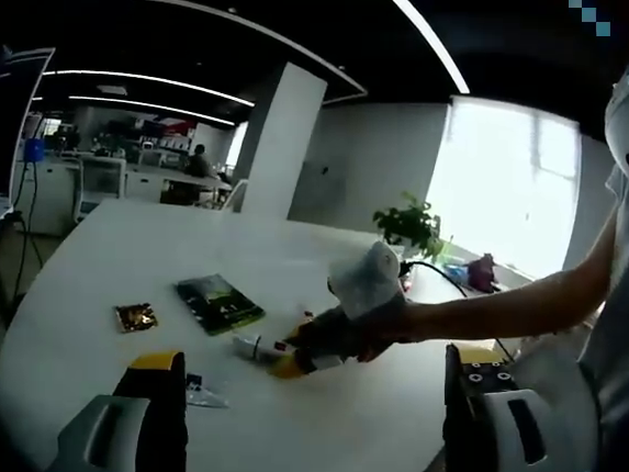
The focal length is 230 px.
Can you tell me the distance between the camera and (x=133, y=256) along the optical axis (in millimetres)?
401

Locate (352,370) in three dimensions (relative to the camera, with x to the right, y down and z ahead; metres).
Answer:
(0.057, 0.199, 0.300)

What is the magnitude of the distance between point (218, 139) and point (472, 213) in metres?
5.635

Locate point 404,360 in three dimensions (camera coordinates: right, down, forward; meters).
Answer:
(0.159, 0.219, 0.346)

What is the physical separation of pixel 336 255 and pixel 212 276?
1.840 feet

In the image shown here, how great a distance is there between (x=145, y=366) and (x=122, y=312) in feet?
0.927

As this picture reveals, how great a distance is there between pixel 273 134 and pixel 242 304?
2790 mm

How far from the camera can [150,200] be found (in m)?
1.839

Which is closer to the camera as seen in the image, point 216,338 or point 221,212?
point 216,338

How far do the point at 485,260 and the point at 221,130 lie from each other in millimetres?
6012

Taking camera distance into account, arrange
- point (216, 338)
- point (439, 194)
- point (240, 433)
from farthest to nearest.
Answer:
point (439, 194) > point (216, 338) > point (240, 433)

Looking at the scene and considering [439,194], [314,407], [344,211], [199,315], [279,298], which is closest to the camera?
[314,407]

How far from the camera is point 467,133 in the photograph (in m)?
2.116

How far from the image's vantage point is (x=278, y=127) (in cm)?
275.2

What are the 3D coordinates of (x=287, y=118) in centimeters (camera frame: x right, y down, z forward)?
(-35.9, -155.4, 277.0)

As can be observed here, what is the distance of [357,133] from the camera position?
10.645 feet

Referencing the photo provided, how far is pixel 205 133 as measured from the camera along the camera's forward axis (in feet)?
16.290

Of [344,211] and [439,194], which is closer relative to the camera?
[439,194]

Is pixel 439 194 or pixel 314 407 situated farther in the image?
pixel 439 194

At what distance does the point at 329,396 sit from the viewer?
0.241m

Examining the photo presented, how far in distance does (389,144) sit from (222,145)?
14.090 ft

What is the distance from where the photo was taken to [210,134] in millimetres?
5033

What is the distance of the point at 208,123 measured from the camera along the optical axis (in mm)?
4898
